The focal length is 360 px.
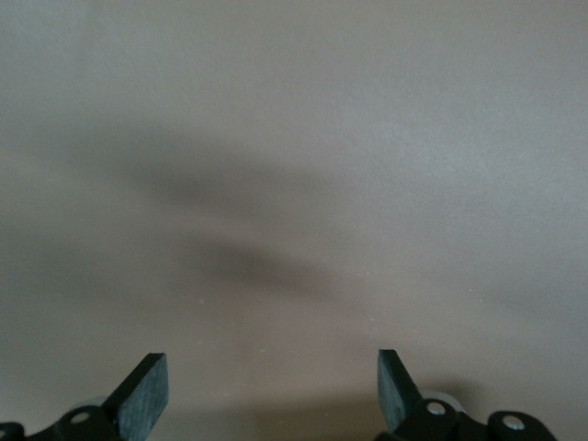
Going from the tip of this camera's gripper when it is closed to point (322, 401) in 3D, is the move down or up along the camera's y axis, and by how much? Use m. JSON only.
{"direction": "down", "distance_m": 0.085}

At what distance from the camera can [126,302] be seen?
286 millimetres

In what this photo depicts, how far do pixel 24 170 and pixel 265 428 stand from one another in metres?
0.283

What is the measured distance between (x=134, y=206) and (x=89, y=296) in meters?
0.087

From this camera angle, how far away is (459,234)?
0.854 feet

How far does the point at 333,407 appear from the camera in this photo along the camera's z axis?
11.61 inches

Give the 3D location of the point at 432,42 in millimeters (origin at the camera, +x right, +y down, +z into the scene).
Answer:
(90, -121, 236)

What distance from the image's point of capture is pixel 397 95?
0.799ft

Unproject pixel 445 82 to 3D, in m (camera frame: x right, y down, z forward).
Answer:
(0.101, -0.097, 0.240)

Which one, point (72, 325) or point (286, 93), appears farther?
point (72, 325)

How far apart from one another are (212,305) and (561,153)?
0.278 metres

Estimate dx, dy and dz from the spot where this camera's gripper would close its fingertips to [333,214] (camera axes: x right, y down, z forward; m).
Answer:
(0.038, -0.070, 0.098)

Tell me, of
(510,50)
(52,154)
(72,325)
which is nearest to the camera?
(510,50)

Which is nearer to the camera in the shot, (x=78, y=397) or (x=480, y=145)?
(x=480, y=145)

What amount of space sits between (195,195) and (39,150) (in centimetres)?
12.2

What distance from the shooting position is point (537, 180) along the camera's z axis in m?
0.250

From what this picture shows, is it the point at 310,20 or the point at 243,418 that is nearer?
the point at 310,20

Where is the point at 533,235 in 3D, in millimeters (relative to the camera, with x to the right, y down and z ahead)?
(172, 8, 258)

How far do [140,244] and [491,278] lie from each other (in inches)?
10.61

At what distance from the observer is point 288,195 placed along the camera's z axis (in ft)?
0.857

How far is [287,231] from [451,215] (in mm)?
121

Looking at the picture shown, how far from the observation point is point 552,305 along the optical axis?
26.7 cm

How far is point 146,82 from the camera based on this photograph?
0.251 metres

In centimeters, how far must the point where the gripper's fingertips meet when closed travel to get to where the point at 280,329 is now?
12.1

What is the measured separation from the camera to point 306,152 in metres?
0.255

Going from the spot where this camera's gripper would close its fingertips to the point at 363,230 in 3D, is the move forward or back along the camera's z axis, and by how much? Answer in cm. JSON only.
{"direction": "forward", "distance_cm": 9.9}

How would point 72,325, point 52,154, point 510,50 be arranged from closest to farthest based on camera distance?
point 510,50 → point 52,154 → point 72,325
